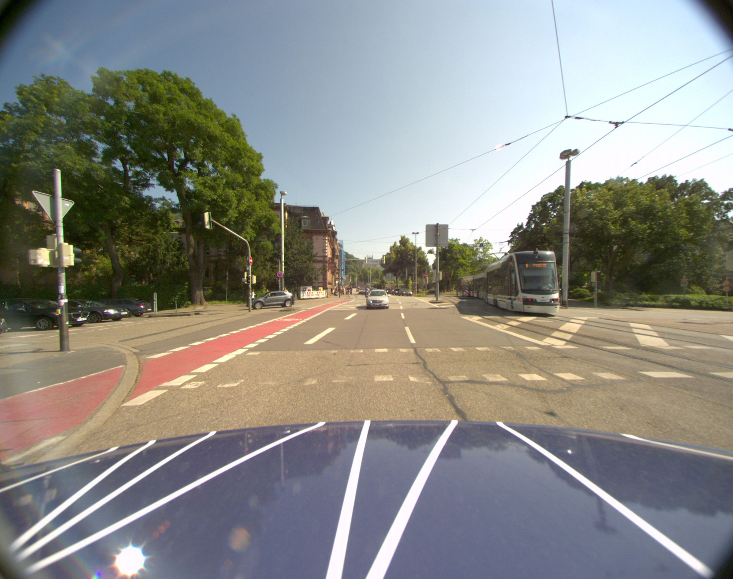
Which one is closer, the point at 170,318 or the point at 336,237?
the point at 170,318

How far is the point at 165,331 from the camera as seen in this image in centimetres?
1145

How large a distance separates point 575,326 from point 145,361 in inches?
603

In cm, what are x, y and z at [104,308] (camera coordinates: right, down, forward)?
(-1632, 100, 1594)

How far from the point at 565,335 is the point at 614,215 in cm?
2573

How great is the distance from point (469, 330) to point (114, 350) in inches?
470

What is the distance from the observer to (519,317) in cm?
1470

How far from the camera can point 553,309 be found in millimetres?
12432

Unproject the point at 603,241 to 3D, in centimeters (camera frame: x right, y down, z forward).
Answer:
(2378, -517, 2598)

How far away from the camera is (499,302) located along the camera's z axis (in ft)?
59.4

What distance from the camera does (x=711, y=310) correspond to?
26.5 meters

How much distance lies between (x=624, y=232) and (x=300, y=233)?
33.5 meters

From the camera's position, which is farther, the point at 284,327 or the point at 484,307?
the point at 484,307

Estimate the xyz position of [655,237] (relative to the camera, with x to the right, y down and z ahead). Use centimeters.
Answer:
(2592, -499, 2322)

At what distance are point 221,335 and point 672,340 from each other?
1553cm

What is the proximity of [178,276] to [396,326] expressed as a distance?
24.8 meters

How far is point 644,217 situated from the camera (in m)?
25.3

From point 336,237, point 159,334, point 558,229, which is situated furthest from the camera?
point 336,237

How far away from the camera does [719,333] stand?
924 cm

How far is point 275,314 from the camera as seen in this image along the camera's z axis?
59.2 feet

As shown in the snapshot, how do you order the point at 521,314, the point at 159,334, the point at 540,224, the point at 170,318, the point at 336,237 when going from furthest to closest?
the point at 336,237 → the point at 540,224 → the point at 170,318 → the point at 521,314 → the point at 159,334

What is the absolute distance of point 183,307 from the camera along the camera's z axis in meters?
24.2

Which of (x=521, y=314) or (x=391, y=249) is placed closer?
(x=521, y=314)
